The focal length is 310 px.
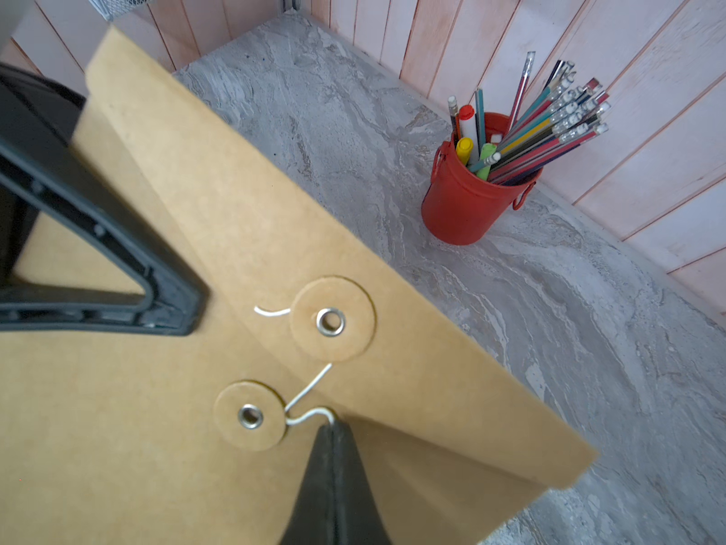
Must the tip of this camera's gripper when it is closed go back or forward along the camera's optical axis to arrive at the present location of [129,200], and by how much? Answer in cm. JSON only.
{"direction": "back", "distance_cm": 1.7}

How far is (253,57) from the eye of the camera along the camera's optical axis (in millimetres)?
524

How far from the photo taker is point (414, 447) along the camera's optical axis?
9.3 centimetres

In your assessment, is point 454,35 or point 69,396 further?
point 454,35

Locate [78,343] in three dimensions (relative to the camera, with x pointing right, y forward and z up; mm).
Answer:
(-88, 86, -20)

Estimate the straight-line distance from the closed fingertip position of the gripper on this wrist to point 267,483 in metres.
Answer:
0.03

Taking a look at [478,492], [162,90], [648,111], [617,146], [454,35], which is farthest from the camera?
[454,35]

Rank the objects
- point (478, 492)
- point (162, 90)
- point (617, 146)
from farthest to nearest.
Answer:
point (617, 146) → point (478, 492) → point (162, 90)

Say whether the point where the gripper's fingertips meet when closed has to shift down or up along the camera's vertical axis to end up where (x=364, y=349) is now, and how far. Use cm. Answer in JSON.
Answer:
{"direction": "up", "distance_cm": 2.9}

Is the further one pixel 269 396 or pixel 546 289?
pixel 546 289

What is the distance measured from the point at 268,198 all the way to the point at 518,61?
49.1 centimetres

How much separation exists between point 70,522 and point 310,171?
0.41 metres

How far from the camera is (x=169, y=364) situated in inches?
3.53

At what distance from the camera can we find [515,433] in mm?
91

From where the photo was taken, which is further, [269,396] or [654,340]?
[654,340]

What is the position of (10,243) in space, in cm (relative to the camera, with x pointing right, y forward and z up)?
(-10.0, 7.7, 0.8)

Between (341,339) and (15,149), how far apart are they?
89 mm

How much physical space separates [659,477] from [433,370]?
416mm

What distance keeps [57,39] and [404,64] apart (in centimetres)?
51.9

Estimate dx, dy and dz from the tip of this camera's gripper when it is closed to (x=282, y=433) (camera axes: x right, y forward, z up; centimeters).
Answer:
(-1.7, -0.2, 0.3)

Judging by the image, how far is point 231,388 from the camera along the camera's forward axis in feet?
0.30

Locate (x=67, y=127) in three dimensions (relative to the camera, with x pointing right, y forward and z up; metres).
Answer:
(-0.086, 0.080, 0.039)

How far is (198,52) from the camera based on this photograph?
1.710 ft

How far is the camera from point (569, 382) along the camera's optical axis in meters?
0.37

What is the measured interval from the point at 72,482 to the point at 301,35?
0.67 m

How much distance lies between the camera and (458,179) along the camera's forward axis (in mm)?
330

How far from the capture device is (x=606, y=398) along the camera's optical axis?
1.206ft
